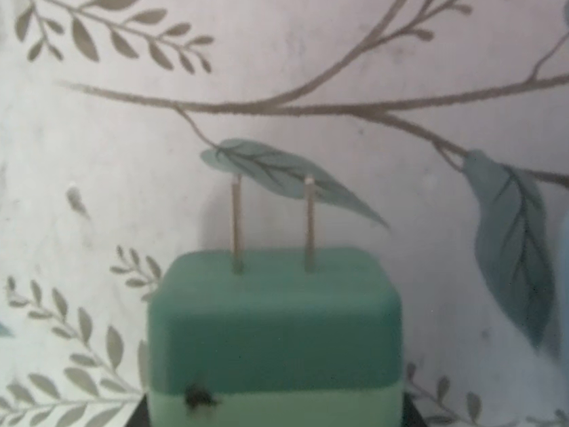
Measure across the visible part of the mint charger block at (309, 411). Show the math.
Physical span ≈ 4.1 cm
Opposite edges: (151, 415), (402, 409)
Apparent span = √((402 − 151)² + (415 − 409)²) = 251 px
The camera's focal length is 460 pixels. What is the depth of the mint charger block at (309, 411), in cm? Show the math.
Distance from the camera = focal length × physical span / apparent span = 460 × 4.1 / 251 = 7.5 cm
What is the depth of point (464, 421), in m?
0.099
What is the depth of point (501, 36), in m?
0.092
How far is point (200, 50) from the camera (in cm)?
9.7
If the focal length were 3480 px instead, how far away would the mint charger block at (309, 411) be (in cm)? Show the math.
Distance from the camera = focal length × physical span / apparent span = 3480 × 4.1 / 251 = 56.8 cm
